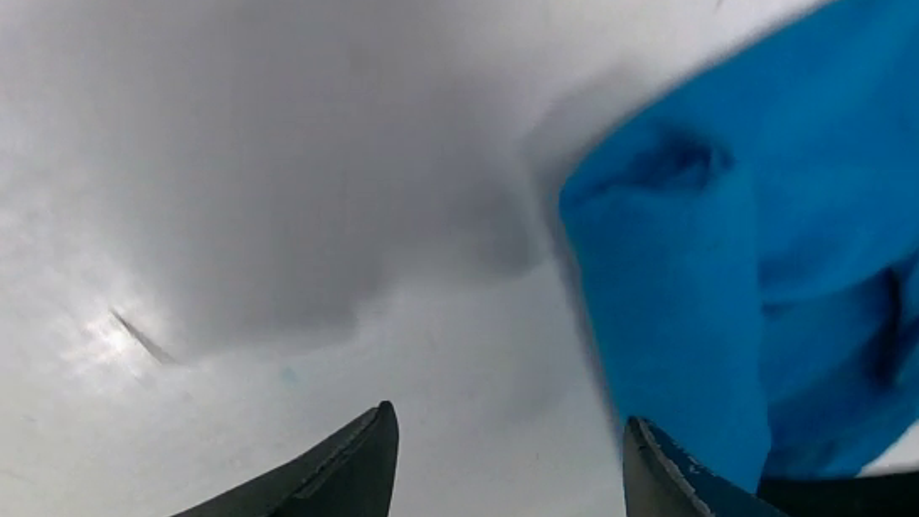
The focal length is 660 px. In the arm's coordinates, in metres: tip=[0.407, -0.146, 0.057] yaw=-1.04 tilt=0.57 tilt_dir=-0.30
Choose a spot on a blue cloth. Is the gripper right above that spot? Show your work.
Blue cloth: pixel (828, 234)
Spot straight below the gripper: (446, 340)
Offset right in the picture ≈ 0.125 m
Offset up in the picture ≈ 0.018 m
Picture right, in the arm's axes = (cos(yaw), sin(yaw)) = (cos(-1.04), sin(-1.04)) = (0.506, -0.862)
Picture up, in the arm's axes = (-sin(yaw), cos(yaw)) = (0.862, 0.506)
Move = offset right × picture right + offset up × picture up = 0.125 × (0.506, -0.862) + 0.018 × (0.862, 0.506) = (0.079, -0.099) m
Goal = tip + move = (0.407, -0.146) + (0.079, -0.099) = (0.486, -0.245) m
Distance to move = √(0.079² + (-0.099)²) = 0.127 m
Lined up (within 0.02 m)? 0.127 ≥ 0.02, so no
